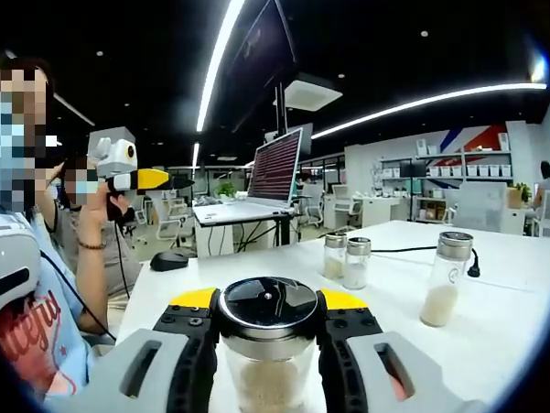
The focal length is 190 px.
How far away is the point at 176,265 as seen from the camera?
1.300 feet

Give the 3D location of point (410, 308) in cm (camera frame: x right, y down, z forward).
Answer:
(20.9, 15.6, 21.3)

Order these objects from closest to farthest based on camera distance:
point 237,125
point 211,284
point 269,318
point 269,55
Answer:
point 269,318, point 211,284, point 269,55, point 237,125

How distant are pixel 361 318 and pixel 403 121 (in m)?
5.40

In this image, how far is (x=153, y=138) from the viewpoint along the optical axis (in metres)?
4.32

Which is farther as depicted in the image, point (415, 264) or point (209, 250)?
point (209, 250)

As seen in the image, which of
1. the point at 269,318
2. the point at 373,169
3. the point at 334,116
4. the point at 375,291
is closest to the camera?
the point at 269,318

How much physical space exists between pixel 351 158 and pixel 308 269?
5225mm

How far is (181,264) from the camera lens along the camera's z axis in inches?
15.96

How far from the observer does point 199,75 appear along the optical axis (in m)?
2.25

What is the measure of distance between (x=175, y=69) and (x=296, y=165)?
273.8 centimetres

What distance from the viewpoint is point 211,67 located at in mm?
1864

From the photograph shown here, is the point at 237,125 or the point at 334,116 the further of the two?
the point at 334,116

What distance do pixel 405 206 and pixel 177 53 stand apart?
468.1 centimetres

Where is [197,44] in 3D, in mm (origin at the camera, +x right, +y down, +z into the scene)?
(-916, -1946, 1566)

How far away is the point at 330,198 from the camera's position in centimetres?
377.8

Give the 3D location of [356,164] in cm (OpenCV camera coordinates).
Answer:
(225.3, -115.3, 492.9)

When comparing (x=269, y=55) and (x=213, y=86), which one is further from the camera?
(x=213, y=86)

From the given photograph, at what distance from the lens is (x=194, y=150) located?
4.92 metres

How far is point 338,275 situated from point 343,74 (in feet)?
9.77

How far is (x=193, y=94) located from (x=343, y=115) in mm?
3186

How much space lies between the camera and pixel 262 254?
0.53 m

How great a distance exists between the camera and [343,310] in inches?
3.09
